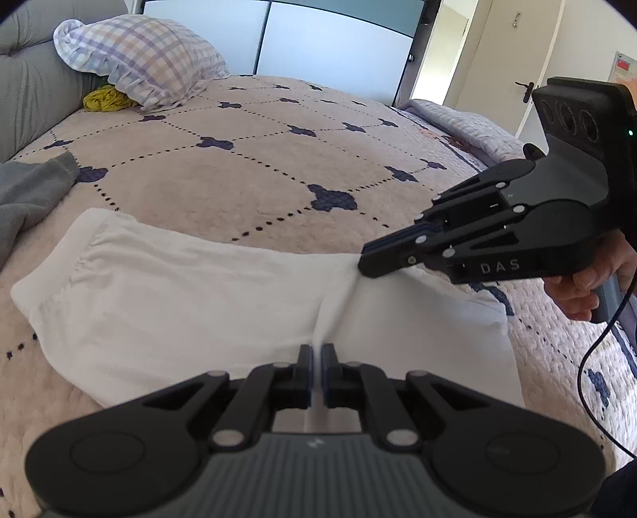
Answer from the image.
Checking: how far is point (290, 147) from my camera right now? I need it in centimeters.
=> 46.2 centimeters
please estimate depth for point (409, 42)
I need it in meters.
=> 1.351 meters
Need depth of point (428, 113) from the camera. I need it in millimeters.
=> 1094 millimeters
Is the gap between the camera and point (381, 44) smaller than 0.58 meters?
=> no
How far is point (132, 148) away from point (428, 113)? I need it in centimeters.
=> 119.6 centimeters
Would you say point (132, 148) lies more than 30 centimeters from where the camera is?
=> yes
